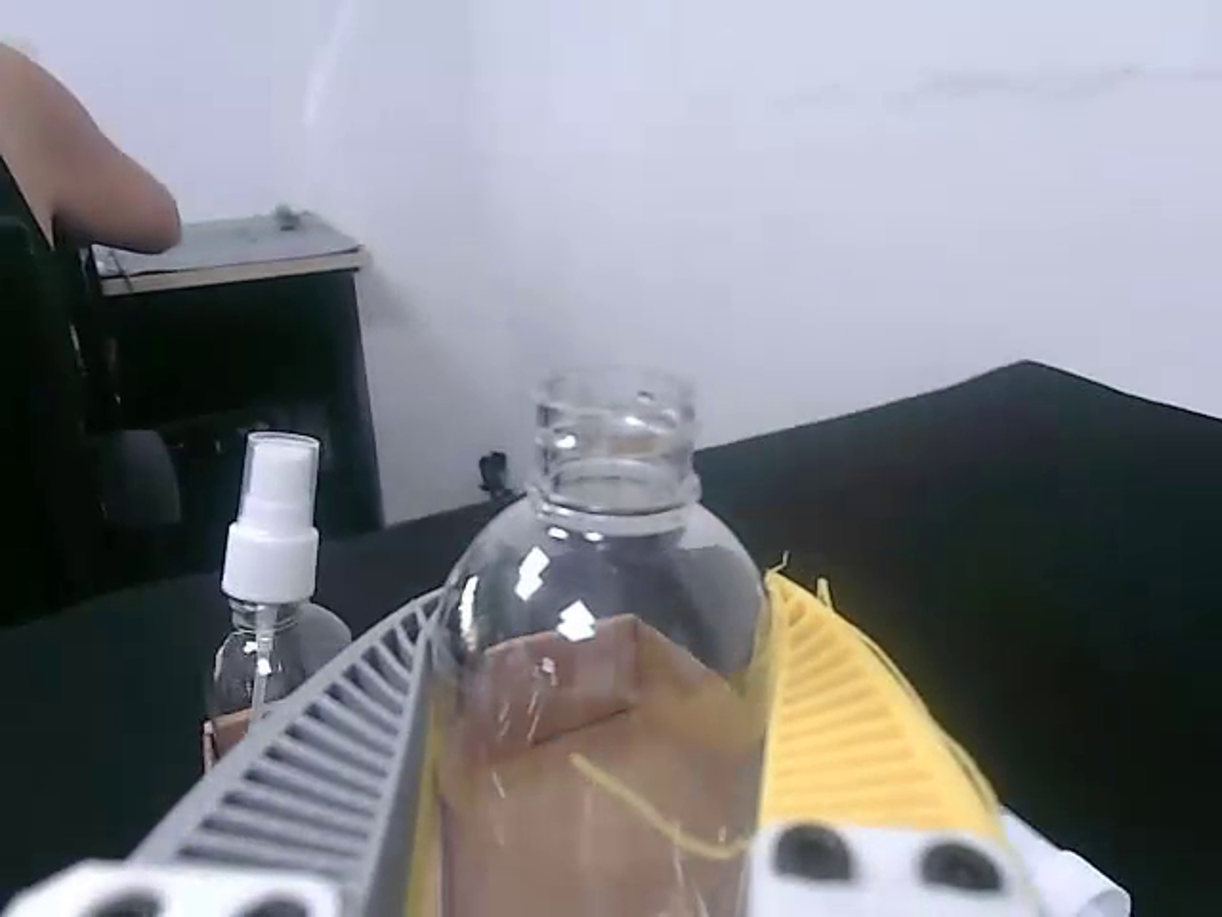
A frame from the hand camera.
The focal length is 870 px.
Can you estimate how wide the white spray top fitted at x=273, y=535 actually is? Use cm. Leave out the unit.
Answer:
1.8
